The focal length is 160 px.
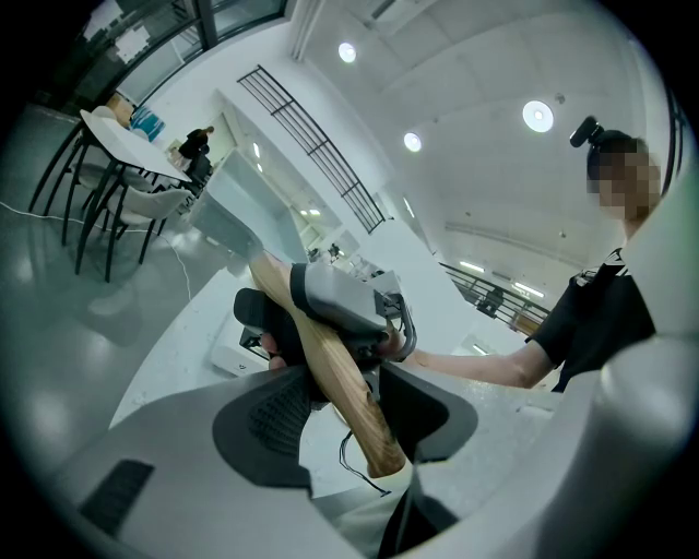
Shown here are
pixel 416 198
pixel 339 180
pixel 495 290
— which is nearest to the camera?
pixel 495 290

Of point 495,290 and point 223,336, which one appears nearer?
point 223,336

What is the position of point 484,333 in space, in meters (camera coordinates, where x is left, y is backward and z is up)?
(-3.057, -3.024, -1.150)

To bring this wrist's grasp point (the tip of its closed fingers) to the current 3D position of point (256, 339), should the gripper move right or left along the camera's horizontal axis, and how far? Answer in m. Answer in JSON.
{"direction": "left", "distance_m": 0.212}

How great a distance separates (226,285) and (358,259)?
3.817 metres

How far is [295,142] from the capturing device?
133.67 inches

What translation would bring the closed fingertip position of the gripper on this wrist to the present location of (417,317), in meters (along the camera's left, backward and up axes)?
(-1.173, -2.556, -0.538)

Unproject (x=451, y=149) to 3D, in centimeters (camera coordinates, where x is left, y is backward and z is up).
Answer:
(-294.0, -349.8, 381.4)

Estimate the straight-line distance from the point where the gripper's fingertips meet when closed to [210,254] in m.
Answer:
2.802

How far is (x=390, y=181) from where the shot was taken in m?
5.443

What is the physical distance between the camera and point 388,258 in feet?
13.142

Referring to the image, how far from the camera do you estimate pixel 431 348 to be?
2.236 metres

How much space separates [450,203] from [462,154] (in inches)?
78.83

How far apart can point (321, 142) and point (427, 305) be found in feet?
15.936

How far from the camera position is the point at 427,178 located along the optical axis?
501.6cm

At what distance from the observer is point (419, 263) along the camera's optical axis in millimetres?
3297

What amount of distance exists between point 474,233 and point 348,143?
17.651 ft

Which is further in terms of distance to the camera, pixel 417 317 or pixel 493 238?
pixel 493 238

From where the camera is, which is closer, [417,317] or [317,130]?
[417,317]

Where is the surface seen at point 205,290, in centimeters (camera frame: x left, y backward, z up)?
(44.1, -42.0, -2.6)

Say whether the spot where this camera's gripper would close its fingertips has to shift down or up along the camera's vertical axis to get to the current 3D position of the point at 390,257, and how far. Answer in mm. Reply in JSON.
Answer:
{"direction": "up", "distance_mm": 679}

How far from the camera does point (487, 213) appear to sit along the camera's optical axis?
4.271m

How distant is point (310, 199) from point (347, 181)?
4.252 ft

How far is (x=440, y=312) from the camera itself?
96.88 inches

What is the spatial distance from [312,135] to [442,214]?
556.4 cm

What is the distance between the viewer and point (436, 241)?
21.879 ft

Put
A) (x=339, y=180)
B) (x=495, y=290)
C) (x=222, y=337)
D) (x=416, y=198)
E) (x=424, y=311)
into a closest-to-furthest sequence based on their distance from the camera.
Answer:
(x=222, y=337), (x=424, y=311), (x=495, y=290), (x=339, y=180), (x=416, y=198)
